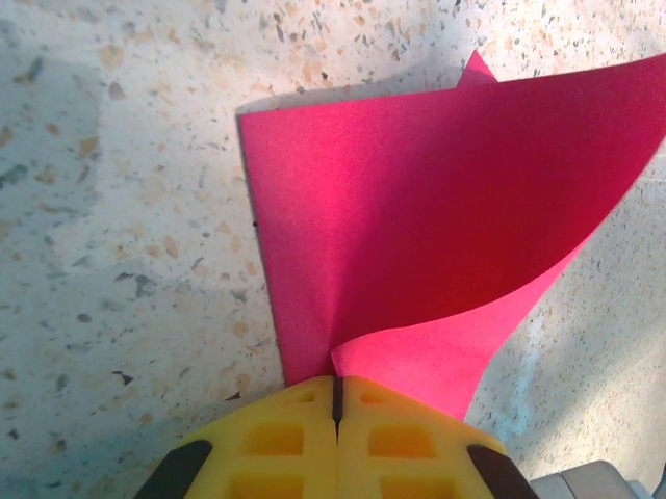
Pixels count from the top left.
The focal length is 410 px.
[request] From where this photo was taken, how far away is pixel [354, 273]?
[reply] 3.5 in
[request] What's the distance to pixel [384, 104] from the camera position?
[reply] 3.3 in
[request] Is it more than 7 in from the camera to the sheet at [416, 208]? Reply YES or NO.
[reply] NO
